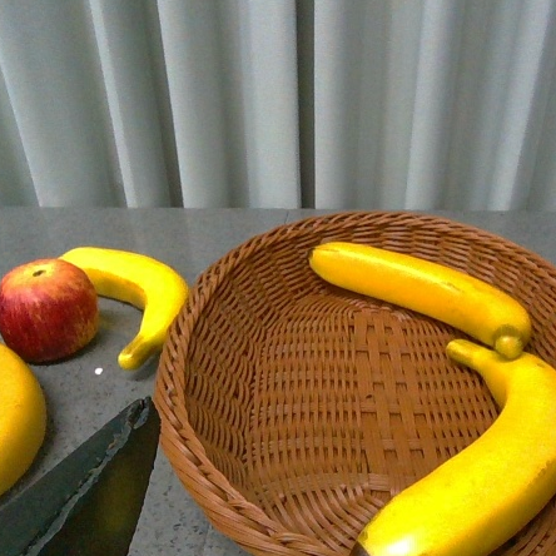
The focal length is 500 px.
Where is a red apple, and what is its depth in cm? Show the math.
Location: (46, 301)
Endpoints: (30, 261), (62, 358)
Span in pixels = √((62 - 30)² + (358 - 261)²) = 102 px
True span ≈ 7.5 cm
Distance = focal length × true span / span in pixels = 500 × 7.5 / 102 = 36.8 cm
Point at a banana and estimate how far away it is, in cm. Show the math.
Location: (422, 286)
Endpoints: (321, 245), (530, 334)
Span in pixels = √((530 - 321)² + (334 - 245)²) = 227 px
True span ≈ 17.4 cm
Distance = focal length × true span / span in pixels = 500 × 17.4 / 227 = 38.3 cm
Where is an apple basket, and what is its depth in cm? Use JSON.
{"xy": [311, 396], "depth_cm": 32.0}
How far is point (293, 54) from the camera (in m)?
0.553
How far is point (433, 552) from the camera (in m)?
0.192
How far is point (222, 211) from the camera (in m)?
0.641
